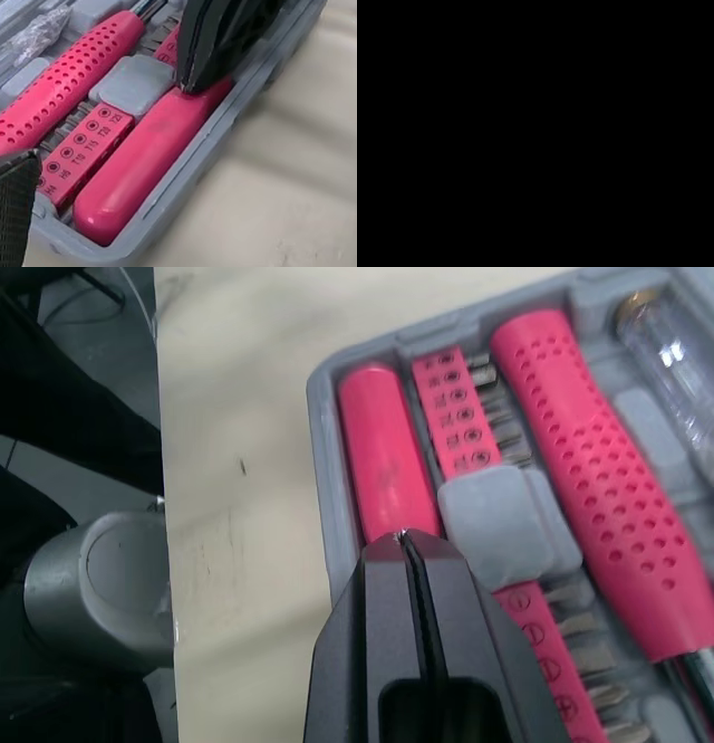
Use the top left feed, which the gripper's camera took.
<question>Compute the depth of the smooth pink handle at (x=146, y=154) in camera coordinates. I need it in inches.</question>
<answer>7.3 inches</answer>
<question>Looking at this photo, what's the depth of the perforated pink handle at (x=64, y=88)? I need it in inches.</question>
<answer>8.3 inches</answer>
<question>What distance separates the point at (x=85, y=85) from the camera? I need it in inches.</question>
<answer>8.5 inches</answer>
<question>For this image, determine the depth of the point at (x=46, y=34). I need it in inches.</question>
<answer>8.9 inches</answer>
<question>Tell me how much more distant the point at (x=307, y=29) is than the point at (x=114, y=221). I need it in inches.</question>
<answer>2.6 inches</answer>
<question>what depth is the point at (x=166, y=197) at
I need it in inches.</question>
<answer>7.1 inches</answer>
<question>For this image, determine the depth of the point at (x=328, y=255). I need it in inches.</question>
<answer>7.1 inches</answer>
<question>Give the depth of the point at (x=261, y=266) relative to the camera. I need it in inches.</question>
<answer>7.0 inches</answer>
